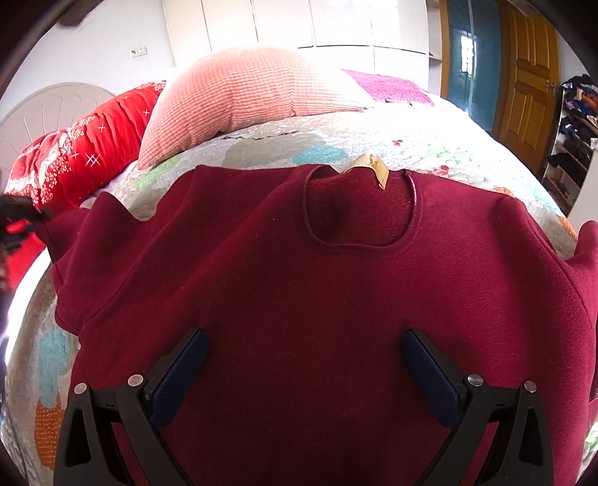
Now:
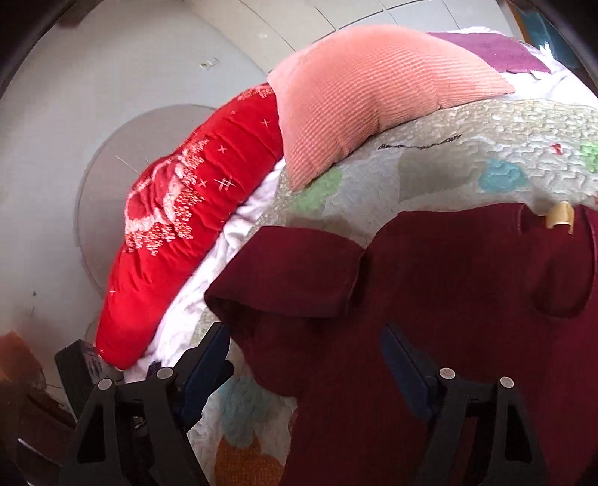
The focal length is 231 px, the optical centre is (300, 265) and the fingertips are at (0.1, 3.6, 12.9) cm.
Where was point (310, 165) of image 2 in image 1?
[158, 146]
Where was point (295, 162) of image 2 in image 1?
[147, 142]
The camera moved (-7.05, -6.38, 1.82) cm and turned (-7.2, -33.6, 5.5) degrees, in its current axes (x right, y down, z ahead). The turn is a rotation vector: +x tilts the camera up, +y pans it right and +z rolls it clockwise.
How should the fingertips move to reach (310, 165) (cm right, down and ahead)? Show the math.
In image 1: (158, 146)
Lens distortion: too large to triangulate
Depth ≈ 31.2 cm
Right of the camera ≈ 1.4 cm
Down from the camera ≈ -14.4 cm
From the fingertips = (right, down, depth) - fingertips = (1.4, -14.4, 31.2) - (0.1, 3.6, 12.9) = (1.3, -18.0, 18.3) cm
Between the fingers? no
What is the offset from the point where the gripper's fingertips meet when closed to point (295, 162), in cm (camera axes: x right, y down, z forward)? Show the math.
In image 1: (147, 142)
Lens distortion: too large to triangulate
Depth ≈ 31.6 cm
Right of the camera ≈ -0.8 cm
Down from the camera ≈ -15.1 cm
From the fingertips = (right, down, depth) - fingertips = (-0.8, -15.1, 31.6) - (0.1, 3.6, 12.9) = (-0.9, -18.7, 18.7) cm
Between the fingers? no
